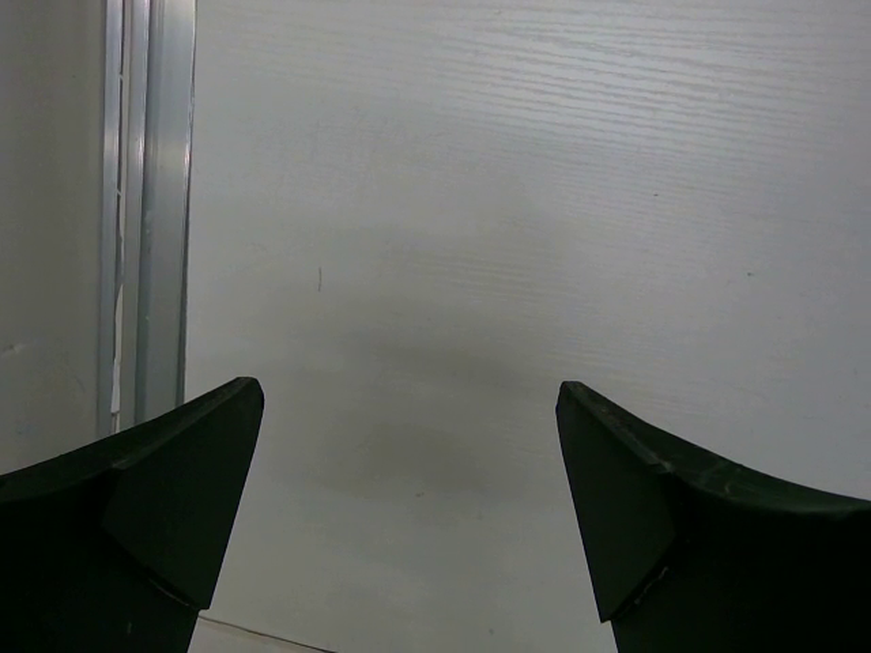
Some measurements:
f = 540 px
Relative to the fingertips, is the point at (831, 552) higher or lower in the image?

lower

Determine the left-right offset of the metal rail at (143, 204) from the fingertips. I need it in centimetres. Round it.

left: 16

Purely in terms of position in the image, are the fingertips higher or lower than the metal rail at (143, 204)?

lower

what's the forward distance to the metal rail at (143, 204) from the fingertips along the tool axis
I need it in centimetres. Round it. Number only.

17

